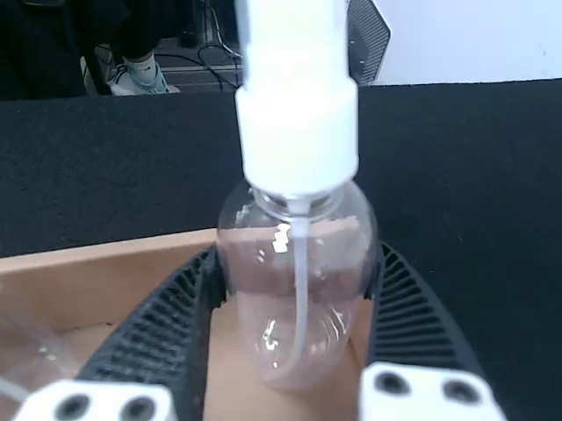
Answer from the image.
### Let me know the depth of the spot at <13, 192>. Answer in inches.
Depth: 8.9 in.

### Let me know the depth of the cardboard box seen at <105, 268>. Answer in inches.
About 6.2 in from the camera.

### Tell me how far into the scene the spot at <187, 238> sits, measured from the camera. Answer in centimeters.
It's about 16.4 cm away.

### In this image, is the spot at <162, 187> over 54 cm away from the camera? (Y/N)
N

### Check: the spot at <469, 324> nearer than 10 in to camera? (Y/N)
Y

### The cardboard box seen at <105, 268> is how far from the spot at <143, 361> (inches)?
Estimated: 3.2 in.

